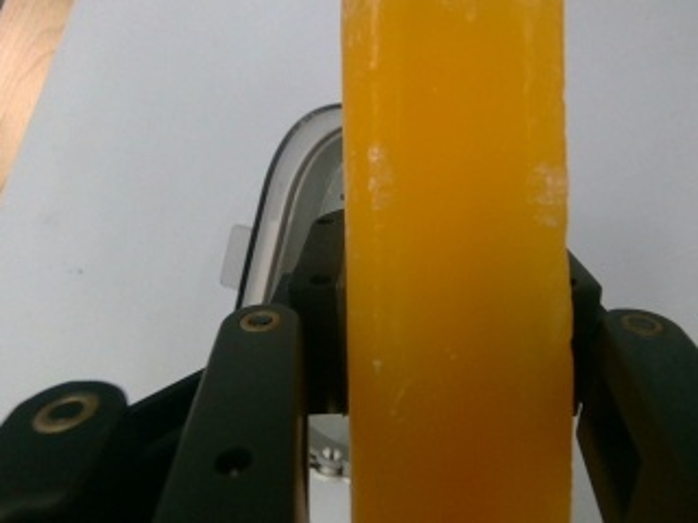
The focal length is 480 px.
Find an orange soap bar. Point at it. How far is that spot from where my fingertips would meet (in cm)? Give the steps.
Where the fingertips would meet: pixel (413, 241), depth ≈ 10.8 cm
Orange soap bar: pixel (454, 136), depth ≈ 7.2 cm
Ahead = object depth − fingertip depth = 7.2 − 10.8 = -3.6 cm
Right of the fingertips ≈ 0.5 cm
Down from the fingertips ≈ -1.5 cm
Total distance = √(ahead² + right² + down²) = √((-3.6)² + 0.5² + (-1.5)²) = 3.9 cm
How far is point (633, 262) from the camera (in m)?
0.200
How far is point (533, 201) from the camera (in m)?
0.073
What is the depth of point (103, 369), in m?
0.217
